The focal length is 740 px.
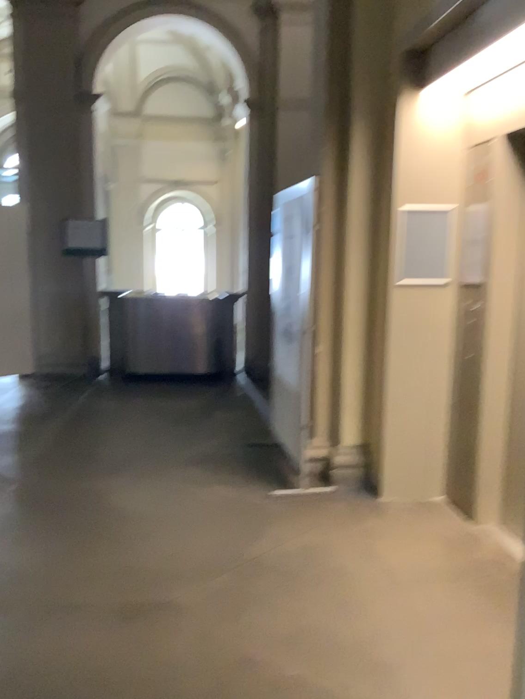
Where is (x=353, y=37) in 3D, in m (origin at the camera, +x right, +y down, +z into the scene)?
(0.57, -1.94, 4.70)

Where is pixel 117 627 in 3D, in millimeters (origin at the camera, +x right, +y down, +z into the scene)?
(-578, 1106, 2899)

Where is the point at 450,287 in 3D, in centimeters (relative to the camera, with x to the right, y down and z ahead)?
(112, -37, 441)

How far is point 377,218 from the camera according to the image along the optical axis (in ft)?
15.4

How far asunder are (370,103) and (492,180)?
108 cm

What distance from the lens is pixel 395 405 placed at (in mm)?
4480

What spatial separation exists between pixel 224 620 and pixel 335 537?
3.54 ft

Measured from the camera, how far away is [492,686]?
252 centimetres

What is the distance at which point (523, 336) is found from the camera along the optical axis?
3833 mm

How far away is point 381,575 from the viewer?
3416mm

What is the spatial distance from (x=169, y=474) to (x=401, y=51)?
2.98 m

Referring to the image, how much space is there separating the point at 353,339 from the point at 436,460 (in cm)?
97

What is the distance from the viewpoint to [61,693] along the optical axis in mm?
2460

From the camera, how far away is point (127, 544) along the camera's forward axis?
3.75m

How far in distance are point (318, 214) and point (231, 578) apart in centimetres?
253

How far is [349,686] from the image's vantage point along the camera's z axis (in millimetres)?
2519

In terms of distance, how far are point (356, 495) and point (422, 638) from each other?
178 centimetres

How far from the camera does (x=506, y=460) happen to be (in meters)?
3.96
